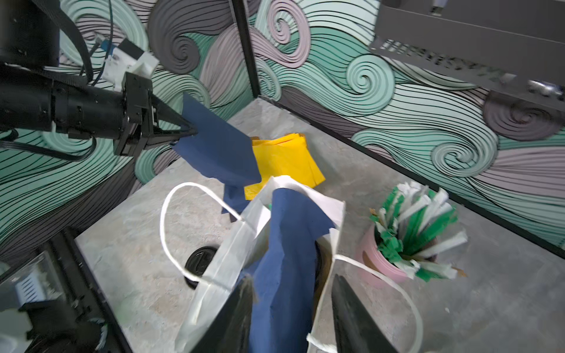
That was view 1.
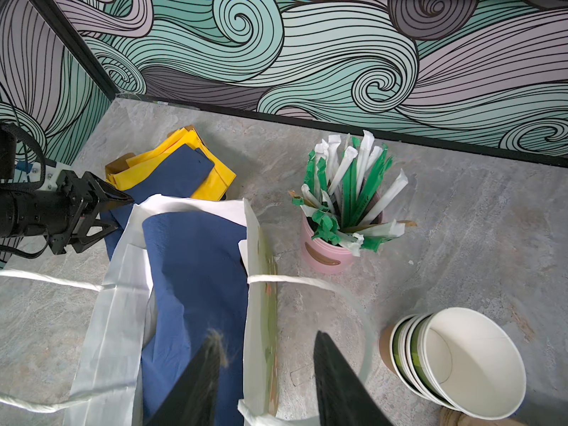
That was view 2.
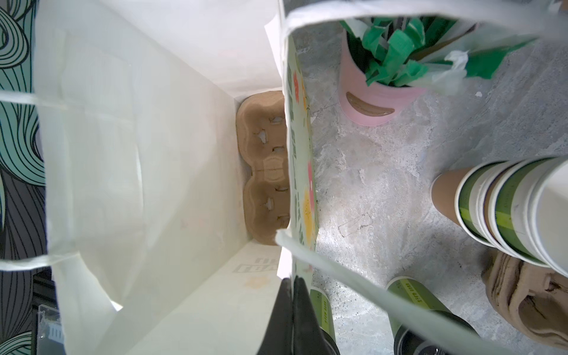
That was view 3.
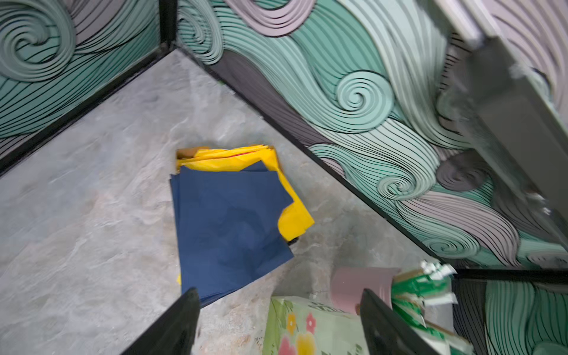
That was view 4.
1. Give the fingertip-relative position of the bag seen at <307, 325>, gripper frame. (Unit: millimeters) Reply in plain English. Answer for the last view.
Travel 41 mm right, 207 mm down and 105 mm forward.
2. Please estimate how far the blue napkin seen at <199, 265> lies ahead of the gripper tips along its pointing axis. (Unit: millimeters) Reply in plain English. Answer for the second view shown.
113 mm more.
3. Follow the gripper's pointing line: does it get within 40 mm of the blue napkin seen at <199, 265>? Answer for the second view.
nope
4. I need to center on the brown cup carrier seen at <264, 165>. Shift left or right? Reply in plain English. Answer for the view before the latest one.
Left, I think.
